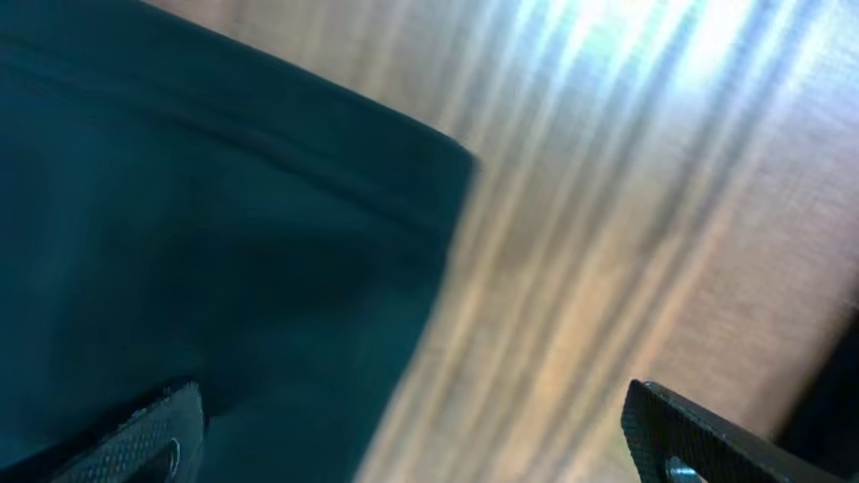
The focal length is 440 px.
Alignment to the dark green garment at 231,201, two components please: lateral and vertical. -> 4.2 cm to the left, 3.9 cm up
What's the camera depth reading for the dark green garment at 231,201? -> 9.5 cm
